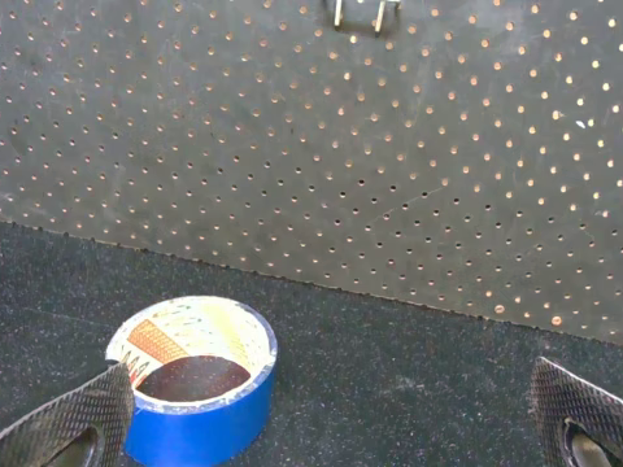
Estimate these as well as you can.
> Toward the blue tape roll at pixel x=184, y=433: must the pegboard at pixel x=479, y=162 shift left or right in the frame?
Left.
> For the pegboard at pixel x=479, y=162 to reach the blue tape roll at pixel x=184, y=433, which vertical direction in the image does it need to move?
Down.
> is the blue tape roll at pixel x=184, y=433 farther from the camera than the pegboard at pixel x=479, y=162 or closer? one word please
Closer.
